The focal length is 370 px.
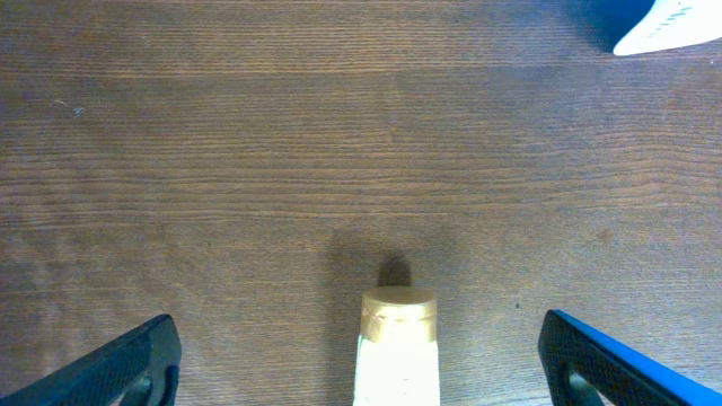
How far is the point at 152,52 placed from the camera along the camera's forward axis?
26.2 cm

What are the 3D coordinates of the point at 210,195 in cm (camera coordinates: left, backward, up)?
(10.8, -26.0, 0.6)

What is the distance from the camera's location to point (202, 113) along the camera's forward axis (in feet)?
0.86

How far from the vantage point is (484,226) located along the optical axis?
0.861ft

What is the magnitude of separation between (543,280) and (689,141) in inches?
5.88

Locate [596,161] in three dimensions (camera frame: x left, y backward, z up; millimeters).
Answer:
(-170, -265, 31)

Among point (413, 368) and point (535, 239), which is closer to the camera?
point (413, 368)

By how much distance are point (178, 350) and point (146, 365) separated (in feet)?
0.05

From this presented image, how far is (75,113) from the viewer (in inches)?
10.24

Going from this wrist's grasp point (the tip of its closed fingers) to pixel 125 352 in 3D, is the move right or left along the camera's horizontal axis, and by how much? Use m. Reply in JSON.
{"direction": "left", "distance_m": 0.047}

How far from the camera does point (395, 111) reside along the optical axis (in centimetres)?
26.4

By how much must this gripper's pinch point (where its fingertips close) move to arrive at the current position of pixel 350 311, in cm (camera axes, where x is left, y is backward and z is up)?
(0.8, -16.4, -4.3)

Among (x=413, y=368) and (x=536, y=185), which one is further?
(x=536, y=185)

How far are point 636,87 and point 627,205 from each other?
88 mm

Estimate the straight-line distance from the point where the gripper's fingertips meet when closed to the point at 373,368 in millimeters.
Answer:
138

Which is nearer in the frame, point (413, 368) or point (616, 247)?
point (413, 368)

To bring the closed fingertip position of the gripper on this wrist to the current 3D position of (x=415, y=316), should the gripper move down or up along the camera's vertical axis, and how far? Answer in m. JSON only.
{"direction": "down", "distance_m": 0.034}

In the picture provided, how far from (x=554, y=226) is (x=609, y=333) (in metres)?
0.09

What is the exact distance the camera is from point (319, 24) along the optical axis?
0.867ft

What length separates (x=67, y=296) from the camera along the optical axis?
25.7 cm

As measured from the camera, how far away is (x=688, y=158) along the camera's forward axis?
266 millimetres

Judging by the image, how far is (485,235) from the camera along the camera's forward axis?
0.861ft

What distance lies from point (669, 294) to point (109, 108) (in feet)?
1.40

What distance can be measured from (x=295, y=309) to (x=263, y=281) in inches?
1.18

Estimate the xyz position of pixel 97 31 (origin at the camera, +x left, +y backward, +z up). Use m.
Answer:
(0.191, -0.262, 0.125)
